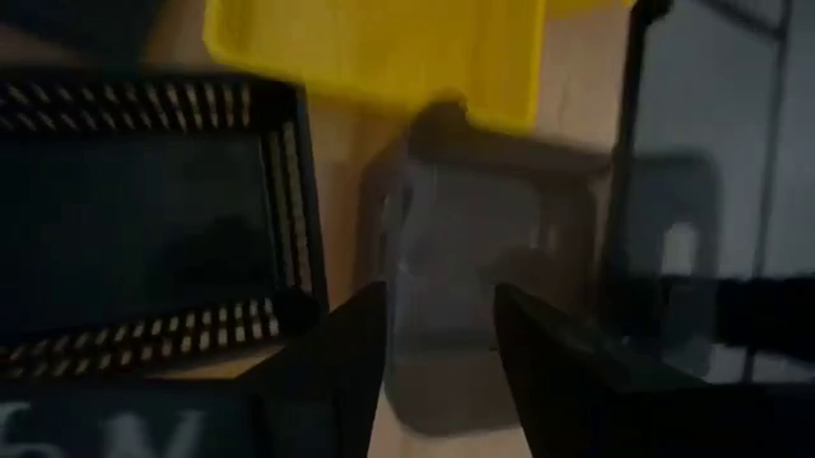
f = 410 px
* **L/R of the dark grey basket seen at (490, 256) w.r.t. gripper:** right
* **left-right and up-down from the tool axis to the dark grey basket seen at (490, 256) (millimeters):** 41 right, 49 down
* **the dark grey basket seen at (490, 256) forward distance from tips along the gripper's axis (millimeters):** 148
